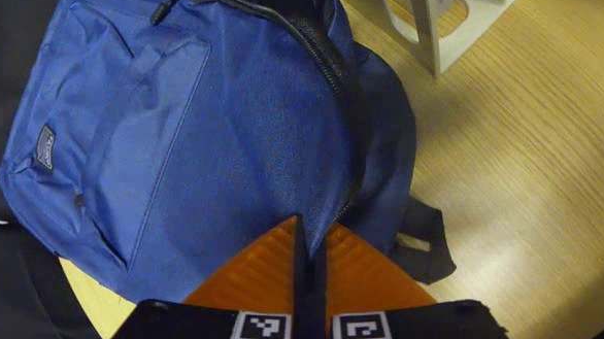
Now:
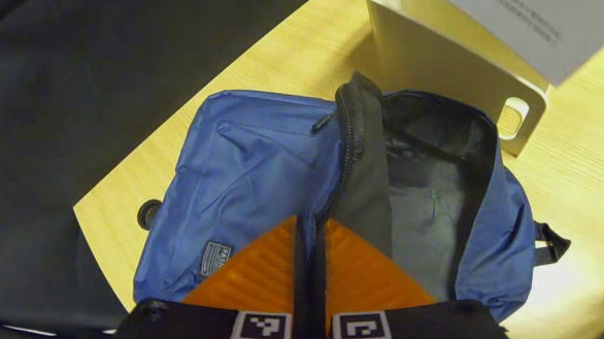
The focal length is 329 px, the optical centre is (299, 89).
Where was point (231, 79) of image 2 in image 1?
out of view
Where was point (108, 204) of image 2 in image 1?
hidden
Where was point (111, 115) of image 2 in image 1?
[38, 5]
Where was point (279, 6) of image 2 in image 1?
out of view
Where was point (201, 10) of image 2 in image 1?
out of view
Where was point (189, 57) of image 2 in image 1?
out of view
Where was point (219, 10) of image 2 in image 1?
out of view
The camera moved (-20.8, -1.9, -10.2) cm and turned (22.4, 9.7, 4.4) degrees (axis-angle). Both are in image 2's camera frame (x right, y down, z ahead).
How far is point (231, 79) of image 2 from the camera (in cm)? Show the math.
Match in image 1: out of view, so can't triangulate
Depth by eye: about 57.4 cm
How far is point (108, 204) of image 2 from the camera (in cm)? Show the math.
Match in image 1: hidden, so can't triangulate
Depth by eye: about 46.7 cm
